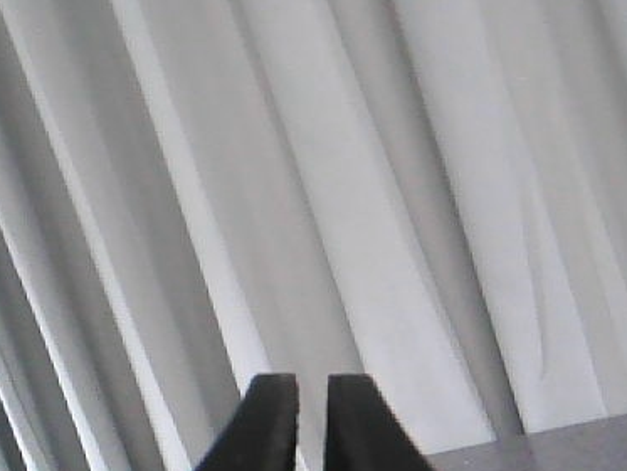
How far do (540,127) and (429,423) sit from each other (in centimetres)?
30.5

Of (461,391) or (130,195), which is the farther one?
(130,195)

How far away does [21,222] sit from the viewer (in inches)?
34.38

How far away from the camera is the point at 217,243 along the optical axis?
2.735 feet

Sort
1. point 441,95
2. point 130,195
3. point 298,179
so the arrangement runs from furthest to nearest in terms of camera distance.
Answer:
point 130,195
point 298,179
point 441,95

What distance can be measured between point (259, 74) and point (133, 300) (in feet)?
0.879

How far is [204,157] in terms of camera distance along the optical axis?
82.8cm

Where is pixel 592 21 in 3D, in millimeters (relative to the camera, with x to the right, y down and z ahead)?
(244, -188, 730)

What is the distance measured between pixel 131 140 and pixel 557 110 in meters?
0.420

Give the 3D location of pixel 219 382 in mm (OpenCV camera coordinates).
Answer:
(-101, 158, 889)

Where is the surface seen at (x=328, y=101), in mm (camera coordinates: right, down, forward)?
(14, -126, 780)

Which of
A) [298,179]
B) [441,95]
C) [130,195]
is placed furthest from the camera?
[130,195]

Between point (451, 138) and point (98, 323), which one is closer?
point (451, 138)

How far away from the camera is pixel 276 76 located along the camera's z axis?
793 millimetres

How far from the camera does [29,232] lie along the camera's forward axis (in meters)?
0.879

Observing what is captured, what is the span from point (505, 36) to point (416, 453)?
680 mm

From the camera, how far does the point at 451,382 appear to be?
0.801 meters

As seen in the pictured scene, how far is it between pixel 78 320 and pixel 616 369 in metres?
0.550

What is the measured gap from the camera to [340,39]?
769 millimetres

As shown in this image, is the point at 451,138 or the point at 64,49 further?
the point at 64,49

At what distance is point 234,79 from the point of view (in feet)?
2.653

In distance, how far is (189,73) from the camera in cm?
81.7

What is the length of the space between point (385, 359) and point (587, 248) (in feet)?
0.718
